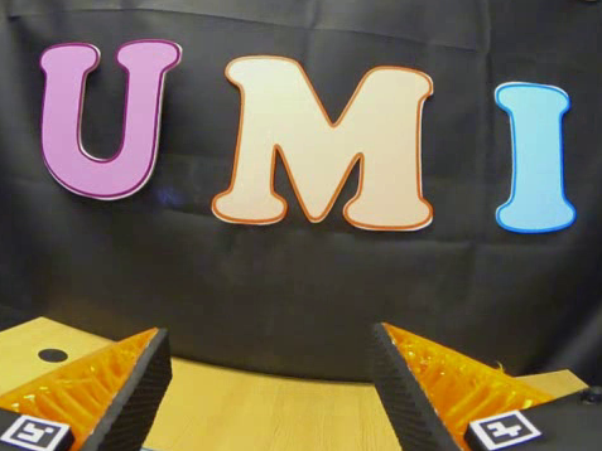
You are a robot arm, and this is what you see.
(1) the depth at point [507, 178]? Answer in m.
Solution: approximately 0.717 meters
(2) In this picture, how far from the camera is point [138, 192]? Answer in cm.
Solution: approximately 68.2 centimeters
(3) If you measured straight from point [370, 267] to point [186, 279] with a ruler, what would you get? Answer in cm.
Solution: approximately 33.1 centimeters
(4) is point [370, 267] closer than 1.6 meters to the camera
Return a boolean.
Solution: true
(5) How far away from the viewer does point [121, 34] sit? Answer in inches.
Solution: approximately 25.5 inches
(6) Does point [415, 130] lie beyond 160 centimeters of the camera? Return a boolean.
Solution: false
